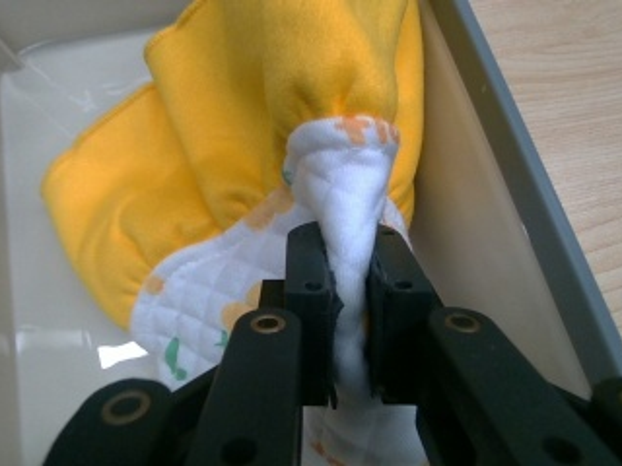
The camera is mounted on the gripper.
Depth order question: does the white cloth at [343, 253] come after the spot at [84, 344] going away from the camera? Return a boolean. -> false
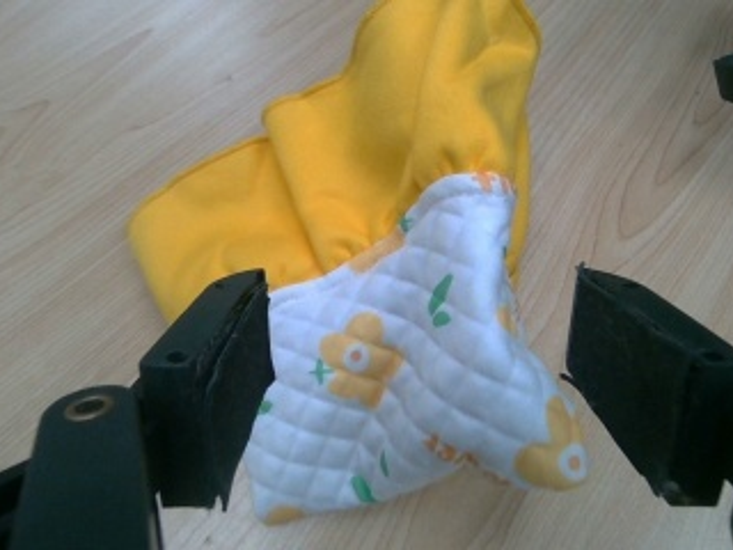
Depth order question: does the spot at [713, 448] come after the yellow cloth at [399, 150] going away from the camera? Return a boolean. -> false
